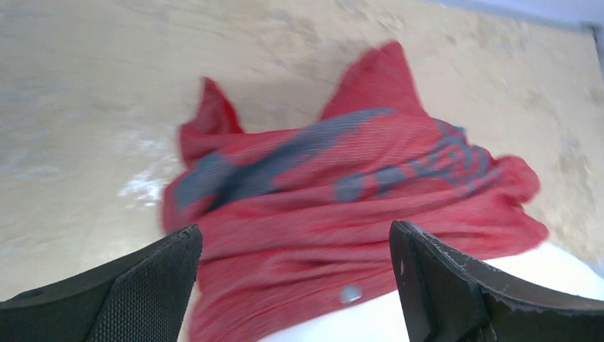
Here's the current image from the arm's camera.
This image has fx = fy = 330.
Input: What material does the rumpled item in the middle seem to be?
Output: Soft fabric
Input: Point (x=54, y=195) closer than point (x=592, y=138)? Return a boolean.
Output: true
Input: Quick one: depth of point (x=418, y=164) (inches)?
Output: 11.3 inches
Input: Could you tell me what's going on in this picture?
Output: A crumpled red and dark blue-grey cloth lies on a pale surface, partly over something white, with two black gripper fingers at the bottom of the view.
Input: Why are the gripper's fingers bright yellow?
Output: They aren't yellow; they're black.
Input: Guess how far point (x=255, y=165) is from the lens. Measure in inches.
Output: 11.3 inches
Input: Checking: how far is the point seen at (x=333, y=192) from my camera right now (inches)?
Output: 10.6 inches
